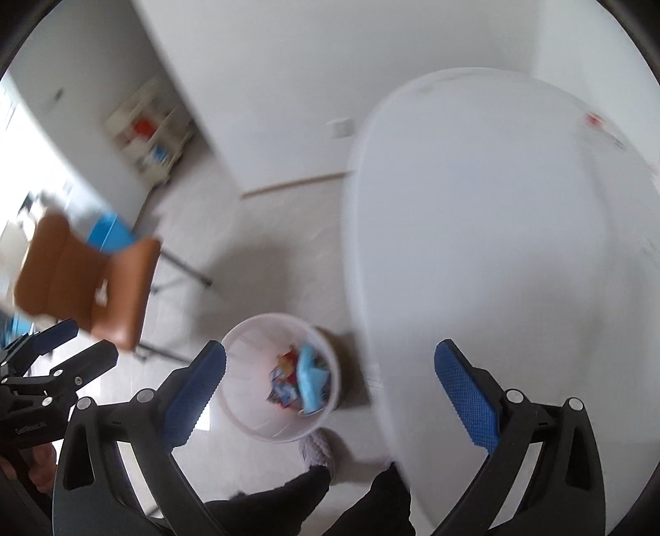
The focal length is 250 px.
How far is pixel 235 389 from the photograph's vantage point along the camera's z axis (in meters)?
0.487

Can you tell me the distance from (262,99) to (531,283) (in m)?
1.136

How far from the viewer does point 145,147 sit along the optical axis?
4.617 feet

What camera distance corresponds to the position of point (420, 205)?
0.889 feet

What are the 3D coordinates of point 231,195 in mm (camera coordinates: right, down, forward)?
(-619, -475, 1478)

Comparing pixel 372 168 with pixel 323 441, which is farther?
pixel 323 441

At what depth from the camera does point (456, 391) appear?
3.19 inches

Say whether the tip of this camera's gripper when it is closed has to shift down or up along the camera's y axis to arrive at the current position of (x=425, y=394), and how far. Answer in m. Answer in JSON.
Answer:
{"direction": "down", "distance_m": 0.068}

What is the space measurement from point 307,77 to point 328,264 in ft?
2.729

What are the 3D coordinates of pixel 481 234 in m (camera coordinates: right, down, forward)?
(0.166, -0.039, 0.241)

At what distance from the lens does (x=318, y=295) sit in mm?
1074

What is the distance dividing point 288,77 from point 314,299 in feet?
3.125

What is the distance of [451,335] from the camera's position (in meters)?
0.204

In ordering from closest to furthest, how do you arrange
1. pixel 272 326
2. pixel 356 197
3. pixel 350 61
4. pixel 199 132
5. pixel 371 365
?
1. pixel 371 365
2. pixel 356 197
3. pixel 272 326
4. pixel 350 61
5. pixel 199 132

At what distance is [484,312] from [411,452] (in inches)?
5.65

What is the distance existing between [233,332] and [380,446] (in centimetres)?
70.0

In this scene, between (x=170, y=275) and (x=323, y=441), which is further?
(x=170, y=275)

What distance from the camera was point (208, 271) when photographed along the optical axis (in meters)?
1.241

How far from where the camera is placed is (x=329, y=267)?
112.4 centimetres

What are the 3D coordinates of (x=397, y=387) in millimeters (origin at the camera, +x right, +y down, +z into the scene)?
(58, 99, 194)

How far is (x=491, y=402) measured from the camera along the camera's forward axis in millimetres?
61

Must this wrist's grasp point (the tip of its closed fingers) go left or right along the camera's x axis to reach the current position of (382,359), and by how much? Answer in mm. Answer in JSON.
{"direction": "right", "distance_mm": 45}

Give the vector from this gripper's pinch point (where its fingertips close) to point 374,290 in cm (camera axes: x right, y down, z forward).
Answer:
(4.2, -1.7, 10.8)

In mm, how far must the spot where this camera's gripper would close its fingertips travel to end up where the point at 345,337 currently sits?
874

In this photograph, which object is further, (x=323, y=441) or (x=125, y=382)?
(x=125, y=382)

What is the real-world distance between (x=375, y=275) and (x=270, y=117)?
41.90 inches

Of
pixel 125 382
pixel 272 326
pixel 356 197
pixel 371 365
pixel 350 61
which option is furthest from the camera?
pixel 125 382
